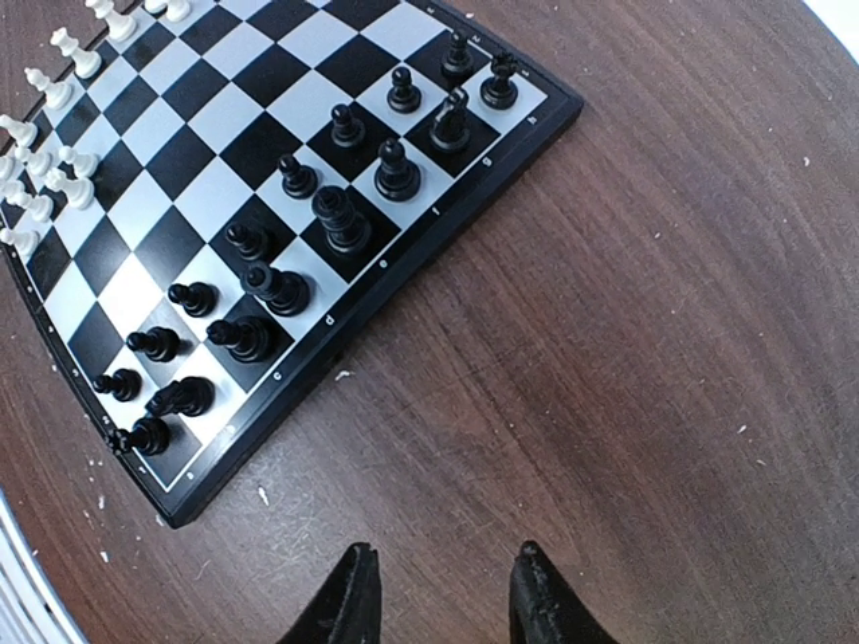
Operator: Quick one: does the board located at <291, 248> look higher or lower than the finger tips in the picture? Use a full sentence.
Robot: In the picture, the board located at <291, 248> appears higher than the finger tips.
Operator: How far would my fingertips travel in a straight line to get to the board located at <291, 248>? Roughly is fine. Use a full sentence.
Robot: From the fingertips, the distance to the board located at <291, 248> comes to 14 cm.
